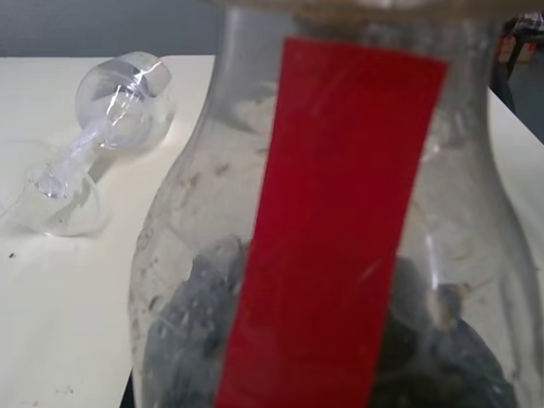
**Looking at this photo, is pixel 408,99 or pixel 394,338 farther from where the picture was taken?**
pixel 408,99

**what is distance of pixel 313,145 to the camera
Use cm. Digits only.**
10.8

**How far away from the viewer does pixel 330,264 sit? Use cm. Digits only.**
10.1

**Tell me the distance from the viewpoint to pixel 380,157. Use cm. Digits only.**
11.2

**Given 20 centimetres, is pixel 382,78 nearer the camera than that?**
Yep.

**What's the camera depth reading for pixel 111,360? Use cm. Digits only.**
18.5

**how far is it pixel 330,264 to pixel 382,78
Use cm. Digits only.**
5.5

